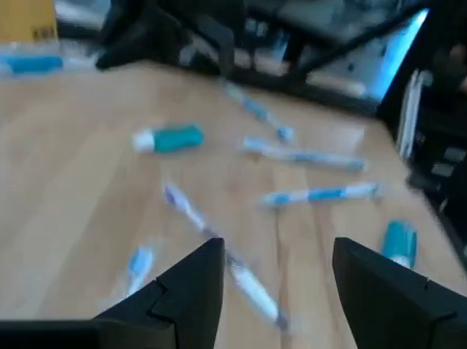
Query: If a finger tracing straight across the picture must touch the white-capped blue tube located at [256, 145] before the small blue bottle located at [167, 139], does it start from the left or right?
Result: Right.
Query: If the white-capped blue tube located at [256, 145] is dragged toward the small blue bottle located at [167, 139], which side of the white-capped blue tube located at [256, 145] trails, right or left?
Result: Right.
